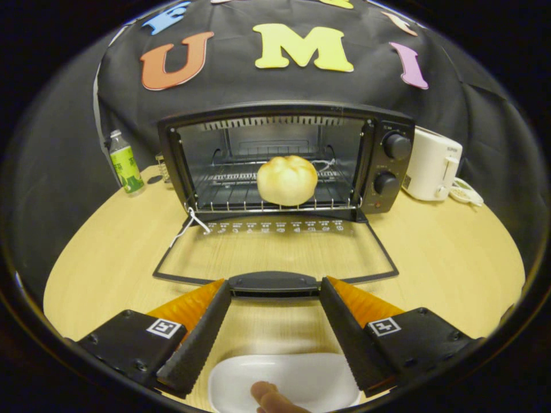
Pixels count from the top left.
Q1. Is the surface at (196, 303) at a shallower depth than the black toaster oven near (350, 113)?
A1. Yes

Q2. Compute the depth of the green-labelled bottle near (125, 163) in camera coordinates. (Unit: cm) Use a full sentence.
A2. The green-labelled bottle near (125, 163) lies at roughly 34.2 cm from the camera.

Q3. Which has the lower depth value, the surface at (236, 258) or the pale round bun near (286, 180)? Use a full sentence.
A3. Of the pale round bun near (286, 180) and the surface at (236, 258), the one nearer the lens is the pale round bun near (286, 180).

